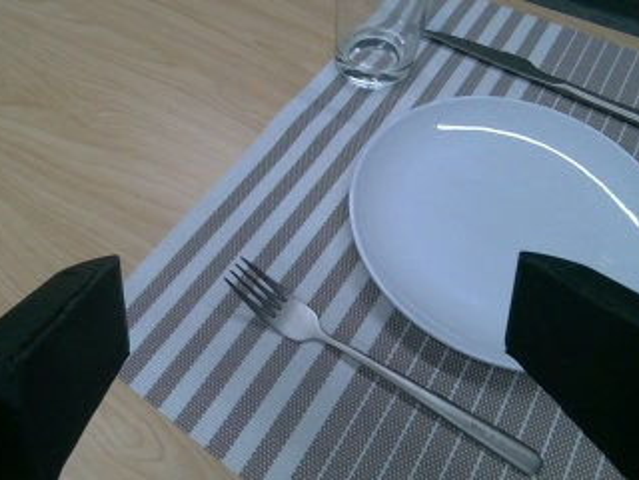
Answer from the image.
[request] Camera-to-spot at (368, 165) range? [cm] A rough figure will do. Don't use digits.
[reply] Thirty centimetres.
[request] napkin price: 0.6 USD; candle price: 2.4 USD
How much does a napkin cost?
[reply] 0.6 USD
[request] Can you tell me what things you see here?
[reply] I see a plate, a fork, a knife and a clear glass on a striped placemat, with dark gripper fingers at the edges.
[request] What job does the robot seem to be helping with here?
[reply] Setting a table
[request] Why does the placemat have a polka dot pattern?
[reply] The placemat actually has stripes, not polka dots.
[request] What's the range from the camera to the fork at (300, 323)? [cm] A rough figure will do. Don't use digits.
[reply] Twenty-six centimetres.
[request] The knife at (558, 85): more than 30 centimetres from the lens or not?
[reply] Yes.
